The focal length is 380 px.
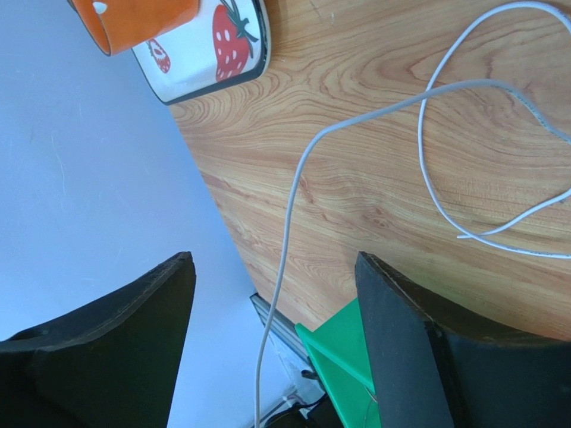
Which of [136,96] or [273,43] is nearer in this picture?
[273,43]

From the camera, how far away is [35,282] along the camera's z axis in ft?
1.928

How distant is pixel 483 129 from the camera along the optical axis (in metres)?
0.174

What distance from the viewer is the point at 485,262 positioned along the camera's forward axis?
0.216 m

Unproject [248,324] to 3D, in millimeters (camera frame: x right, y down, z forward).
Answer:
(-77, 232, 804)

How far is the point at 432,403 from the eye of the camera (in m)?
0.075

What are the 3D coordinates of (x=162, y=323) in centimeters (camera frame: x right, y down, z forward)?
(-3.4, 3.1, 10.6)

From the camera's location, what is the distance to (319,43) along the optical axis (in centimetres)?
23.3

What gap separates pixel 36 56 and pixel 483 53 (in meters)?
0.588

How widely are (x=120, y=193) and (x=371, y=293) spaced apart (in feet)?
1.907

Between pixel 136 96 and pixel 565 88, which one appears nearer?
pixel 565 88

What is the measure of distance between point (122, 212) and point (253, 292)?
309 millimetres

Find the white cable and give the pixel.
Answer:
[293, 192]

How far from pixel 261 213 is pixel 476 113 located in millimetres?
335

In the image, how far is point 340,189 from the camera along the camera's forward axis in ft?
0.989

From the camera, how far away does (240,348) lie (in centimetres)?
80.9

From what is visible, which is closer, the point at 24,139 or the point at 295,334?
the point at 24,139

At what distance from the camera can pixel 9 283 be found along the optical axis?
0.571m
